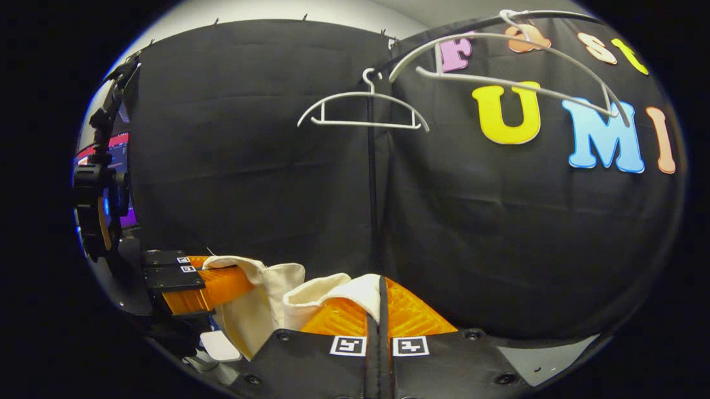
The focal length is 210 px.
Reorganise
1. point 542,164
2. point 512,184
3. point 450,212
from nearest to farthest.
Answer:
point 542,164 < point 512,184 < point 450,212

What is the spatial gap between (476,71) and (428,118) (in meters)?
0.39

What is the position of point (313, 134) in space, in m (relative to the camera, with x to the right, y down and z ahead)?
(-0.194, -0.336, 0.883)

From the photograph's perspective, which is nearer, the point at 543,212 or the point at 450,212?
the point at 543,212

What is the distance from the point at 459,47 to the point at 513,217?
1001mm

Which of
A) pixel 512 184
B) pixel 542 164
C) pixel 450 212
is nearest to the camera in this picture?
pixel 542 164

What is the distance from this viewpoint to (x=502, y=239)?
2.280 feet

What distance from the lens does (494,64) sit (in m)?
0.57

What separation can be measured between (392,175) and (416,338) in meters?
1.07

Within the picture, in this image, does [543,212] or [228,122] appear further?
[228,122]

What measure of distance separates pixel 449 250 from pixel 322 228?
2.075 feet

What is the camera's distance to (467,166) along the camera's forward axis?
78.7 cm

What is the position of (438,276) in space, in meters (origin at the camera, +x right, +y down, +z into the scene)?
(0.422, 0.465, 0.934)

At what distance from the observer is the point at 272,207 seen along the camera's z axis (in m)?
0.85

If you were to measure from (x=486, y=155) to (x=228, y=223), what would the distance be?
1.15m

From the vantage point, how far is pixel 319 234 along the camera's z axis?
976 millimetres

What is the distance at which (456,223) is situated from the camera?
2.822ft

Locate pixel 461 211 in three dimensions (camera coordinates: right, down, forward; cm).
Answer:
(48.0, 6.7, 83.8)

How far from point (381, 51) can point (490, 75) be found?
2.405 ft

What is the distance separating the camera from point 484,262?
2.488 feet

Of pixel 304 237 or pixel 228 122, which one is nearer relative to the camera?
pixel 228 122

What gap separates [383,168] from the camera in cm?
111.2

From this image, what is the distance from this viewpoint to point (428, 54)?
83.4 centimetres
